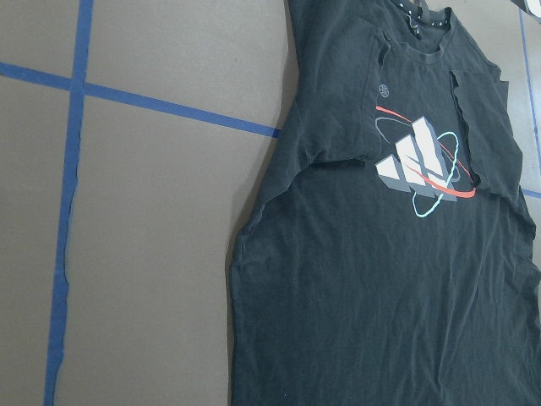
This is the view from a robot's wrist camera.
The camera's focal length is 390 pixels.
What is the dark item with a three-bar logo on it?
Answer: It is a T-shirt with its sleeves folded in.
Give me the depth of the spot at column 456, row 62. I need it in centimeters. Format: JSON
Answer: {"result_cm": 61.2}
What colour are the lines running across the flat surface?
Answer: The lines are blue.
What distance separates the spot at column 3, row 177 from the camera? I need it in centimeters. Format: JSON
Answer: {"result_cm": 25.9}
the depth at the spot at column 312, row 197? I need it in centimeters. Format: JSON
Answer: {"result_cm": 40.1}
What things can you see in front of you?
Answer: A dark T-shirt and a surface marked with blue lines.
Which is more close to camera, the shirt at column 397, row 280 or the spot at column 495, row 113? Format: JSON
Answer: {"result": "shirt at column 397, row 280"}
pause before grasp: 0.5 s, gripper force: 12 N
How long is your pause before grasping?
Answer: 0.5 s
